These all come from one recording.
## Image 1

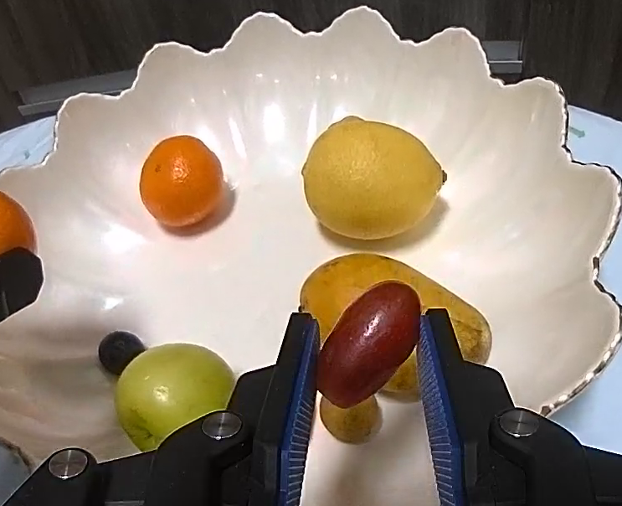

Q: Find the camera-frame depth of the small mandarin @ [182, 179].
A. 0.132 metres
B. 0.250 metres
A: B
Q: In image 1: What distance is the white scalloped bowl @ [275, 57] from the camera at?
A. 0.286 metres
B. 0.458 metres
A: A
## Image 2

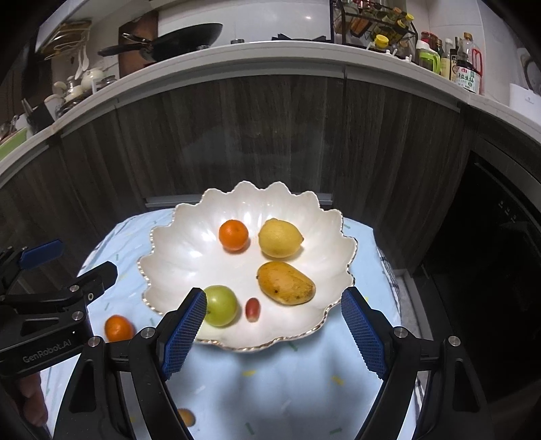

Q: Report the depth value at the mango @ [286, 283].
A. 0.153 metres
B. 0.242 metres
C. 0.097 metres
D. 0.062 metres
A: B
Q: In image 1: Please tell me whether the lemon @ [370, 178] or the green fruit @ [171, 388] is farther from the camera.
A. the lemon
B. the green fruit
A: A
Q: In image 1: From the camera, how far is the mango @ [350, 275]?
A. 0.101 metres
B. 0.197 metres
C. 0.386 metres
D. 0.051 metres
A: B
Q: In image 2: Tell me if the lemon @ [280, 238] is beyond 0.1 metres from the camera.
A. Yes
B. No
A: A
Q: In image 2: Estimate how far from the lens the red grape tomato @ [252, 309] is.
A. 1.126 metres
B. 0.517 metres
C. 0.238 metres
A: C
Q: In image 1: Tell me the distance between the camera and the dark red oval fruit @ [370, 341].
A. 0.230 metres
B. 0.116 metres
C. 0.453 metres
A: B
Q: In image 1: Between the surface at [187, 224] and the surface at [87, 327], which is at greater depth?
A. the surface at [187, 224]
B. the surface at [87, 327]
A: A
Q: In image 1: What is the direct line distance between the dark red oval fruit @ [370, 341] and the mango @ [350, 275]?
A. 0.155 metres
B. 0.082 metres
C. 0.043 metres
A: B
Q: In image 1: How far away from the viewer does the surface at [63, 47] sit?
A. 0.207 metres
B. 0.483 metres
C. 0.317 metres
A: B
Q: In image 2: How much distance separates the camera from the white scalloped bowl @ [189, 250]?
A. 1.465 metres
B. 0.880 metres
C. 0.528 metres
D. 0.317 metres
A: D
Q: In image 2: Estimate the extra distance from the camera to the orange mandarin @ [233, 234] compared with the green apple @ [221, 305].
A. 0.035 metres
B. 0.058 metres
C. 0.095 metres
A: C
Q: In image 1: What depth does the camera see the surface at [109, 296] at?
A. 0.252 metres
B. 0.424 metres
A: A
